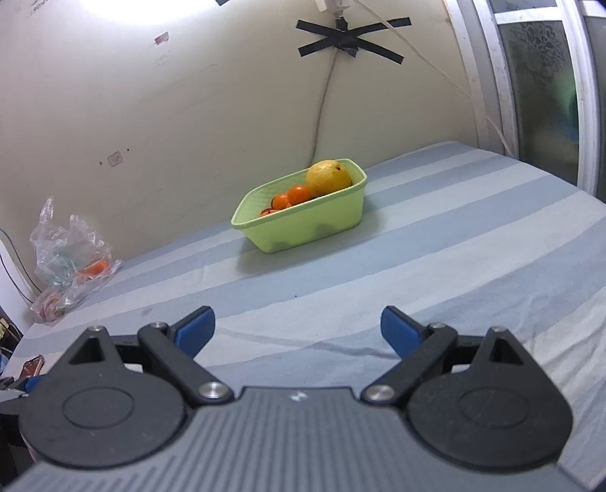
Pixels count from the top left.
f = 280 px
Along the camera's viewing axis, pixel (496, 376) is 5 centimeters out.
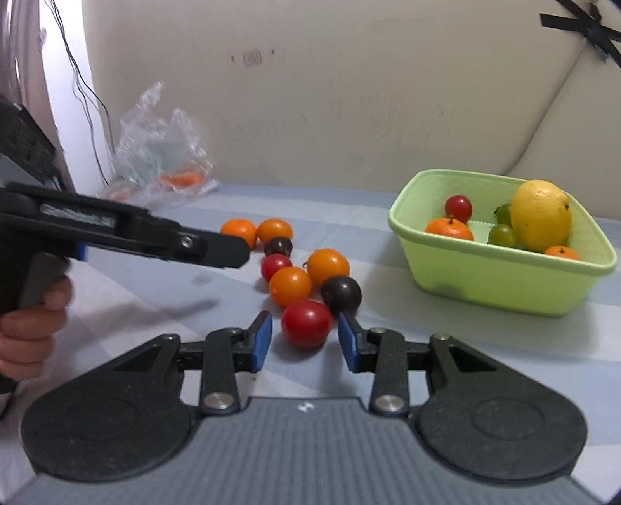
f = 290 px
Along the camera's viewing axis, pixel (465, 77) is 27 centimeters out.
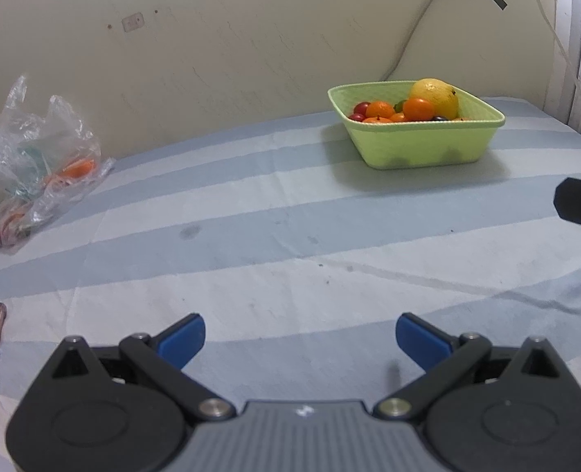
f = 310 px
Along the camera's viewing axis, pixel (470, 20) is 35 centimeters out.
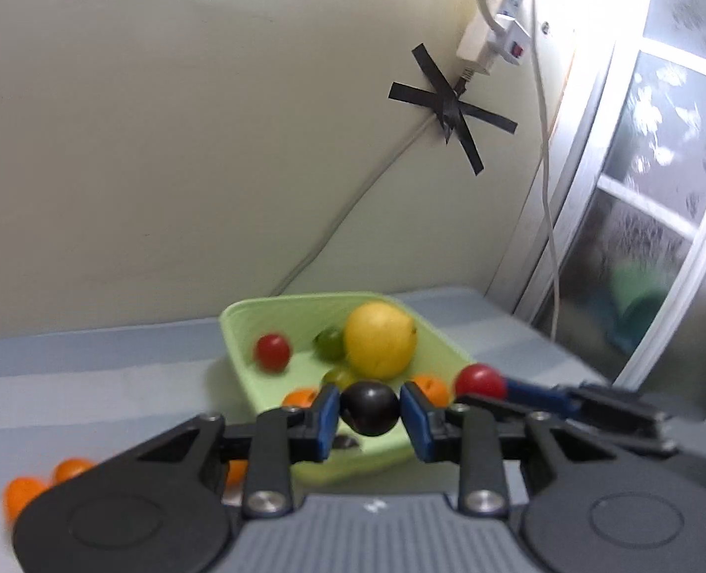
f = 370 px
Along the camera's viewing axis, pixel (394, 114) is 37 centimeters out.
